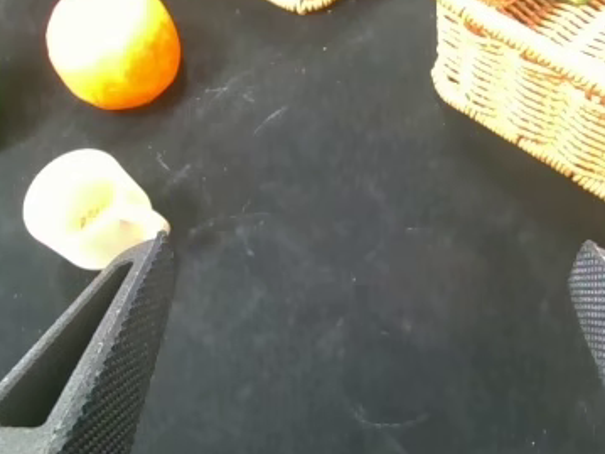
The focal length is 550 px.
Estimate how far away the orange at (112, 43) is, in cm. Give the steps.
True span ≈ 7.3 cm
Opposite edges: (61, 79), (166, 8)
Span in the image = √((166 - 61)² + (79 - 8)²) = 127 px
Depth = focal length × true span / span in the image = 550 × 7.3 / 127 = 31.6 cm
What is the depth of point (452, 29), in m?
0.261
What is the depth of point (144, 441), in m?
0.264
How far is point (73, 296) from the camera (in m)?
0.299
